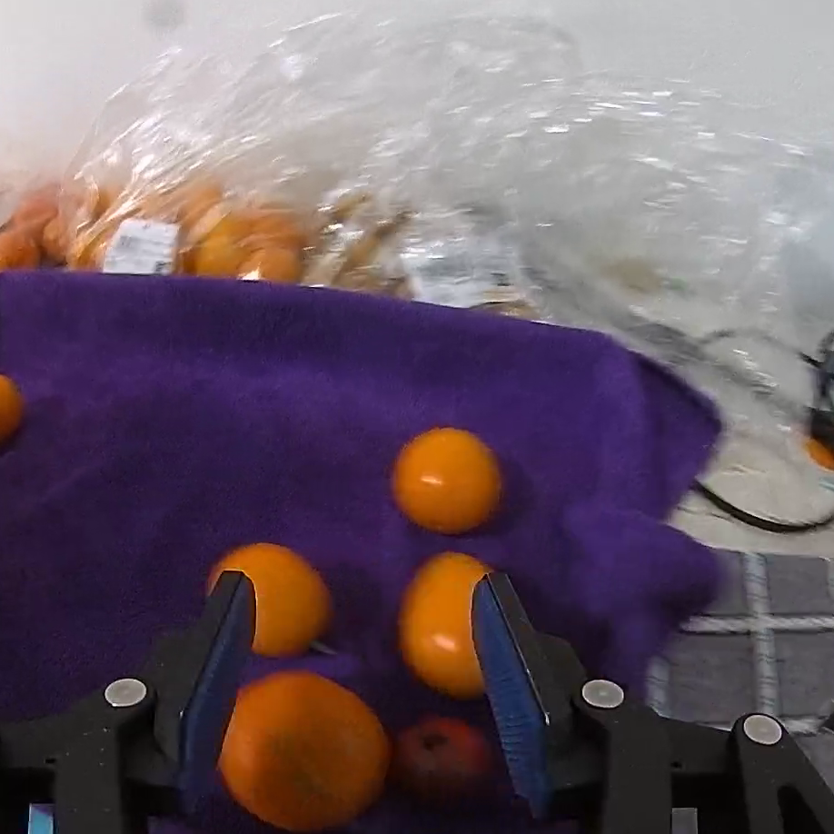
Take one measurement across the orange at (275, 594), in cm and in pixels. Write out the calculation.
Physical span ≈ 3.4 cm
Edge pixels: (245, 546), (308, 647)
Span in the image = sqrt((308 - 245)^2 + (647 - 546)^2) = 119 px
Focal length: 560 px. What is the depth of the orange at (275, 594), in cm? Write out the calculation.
Depth = focal length * physical span / span in the image = 560 * 3.4 / 119 = 16.0 cm
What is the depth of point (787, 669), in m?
0.138
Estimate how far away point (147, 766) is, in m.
0.064
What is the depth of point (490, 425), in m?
0.210
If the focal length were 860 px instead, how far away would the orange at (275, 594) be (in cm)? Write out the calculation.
Depth = focal length * physical span / span in the image = 860 * 3.4 / 119 = 24.6 cm
